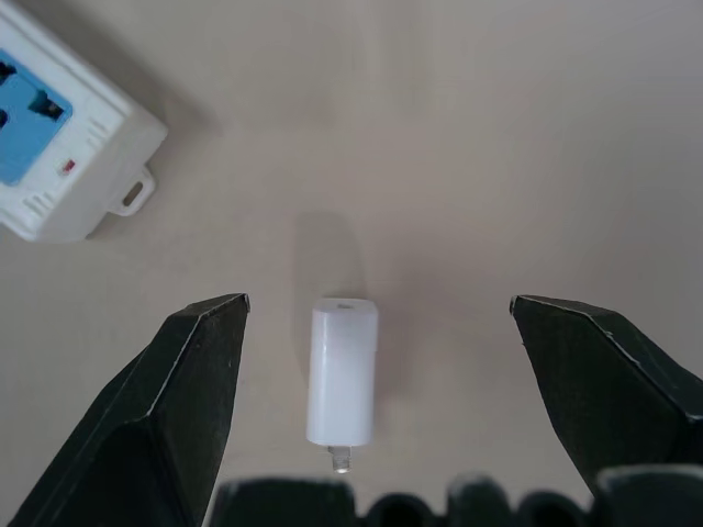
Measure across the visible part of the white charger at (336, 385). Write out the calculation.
Actual span: about 2.4 cm
Opposite edges: (310, 384), (373, 387)
Span in pixels = sqrt((373 - 310)^2 + (387 - 384)^2) = 63 px
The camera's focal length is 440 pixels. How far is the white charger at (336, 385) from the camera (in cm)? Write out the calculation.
Depth = focal length * actual span / span in pixels = 440 * 2.4 / 63 = 16.8 cm
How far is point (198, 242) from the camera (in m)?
0.177
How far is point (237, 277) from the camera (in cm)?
18.0
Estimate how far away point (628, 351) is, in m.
0.068
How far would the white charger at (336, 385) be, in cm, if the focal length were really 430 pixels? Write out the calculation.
Depth = focal length * actual span / span in pixels = 430 * 2.4 / 63 = 16.4 cm
